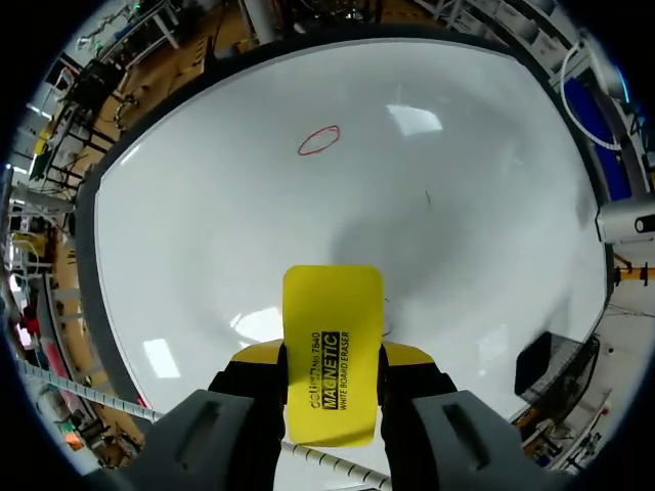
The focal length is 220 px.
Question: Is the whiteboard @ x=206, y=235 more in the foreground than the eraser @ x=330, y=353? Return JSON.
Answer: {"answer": false}

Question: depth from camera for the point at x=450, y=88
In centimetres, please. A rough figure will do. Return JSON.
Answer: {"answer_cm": 18}

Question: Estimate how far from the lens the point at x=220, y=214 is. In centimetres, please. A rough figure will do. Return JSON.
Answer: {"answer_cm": 18}

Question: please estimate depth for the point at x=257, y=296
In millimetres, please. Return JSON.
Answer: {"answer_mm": 173}

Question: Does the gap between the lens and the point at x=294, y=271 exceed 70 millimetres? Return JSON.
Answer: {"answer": true}

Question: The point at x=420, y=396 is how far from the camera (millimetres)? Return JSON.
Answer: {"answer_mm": 53}

